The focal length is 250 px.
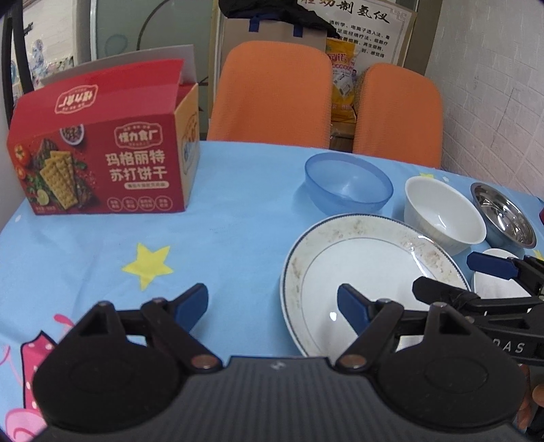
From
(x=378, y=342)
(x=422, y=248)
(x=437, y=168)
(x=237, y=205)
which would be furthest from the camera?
(x=437, y=168)

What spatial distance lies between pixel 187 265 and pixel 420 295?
0.186m

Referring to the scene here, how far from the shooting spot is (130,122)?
175 millimetres

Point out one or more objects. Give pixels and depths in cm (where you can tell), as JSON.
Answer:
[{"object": "blue plastic bowl", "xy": [349, 184], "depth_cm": 31.0}, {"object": "steel bowl", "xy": [503, 214]}, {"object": "floral plate", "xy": [379, 266], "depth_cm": 22.2}, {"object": "white bowl", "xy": [442, 218], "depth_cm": 28.4}, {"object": "blue cartoon tablecloth", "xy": [221, 221], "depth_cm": 24.9}, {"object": "red cracker box", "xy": [102, 163], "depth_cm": 19.3}]

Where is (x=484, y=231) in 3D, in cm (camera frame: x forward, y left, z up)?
(21.9, -23.1, -0.6)

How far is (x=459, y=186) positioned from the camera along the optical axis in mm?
380

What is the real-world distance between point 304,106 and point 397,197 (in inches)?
19.65

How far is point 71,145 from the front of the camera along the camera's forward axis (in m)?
0.171

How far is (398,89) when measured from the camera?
712 millimetres

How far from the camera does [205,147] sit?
35.4cm

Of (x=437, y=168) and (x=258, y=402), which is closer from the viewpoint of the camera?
(x=258, y=402)

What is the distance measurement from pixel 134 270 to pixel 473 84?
1202 millimetres

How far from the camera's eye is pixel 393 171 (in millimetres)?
373

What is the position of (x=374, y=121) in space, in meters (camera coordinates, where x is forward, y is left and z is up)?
(0.753, -0.313, 0.350)

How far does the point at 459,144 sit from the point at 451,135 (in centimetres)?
6.9

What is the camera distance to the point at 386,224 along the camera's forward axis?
0.771 ft

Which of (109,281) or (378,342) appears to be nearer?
(378,342)

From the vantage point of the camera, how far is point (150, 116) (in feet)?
0.577
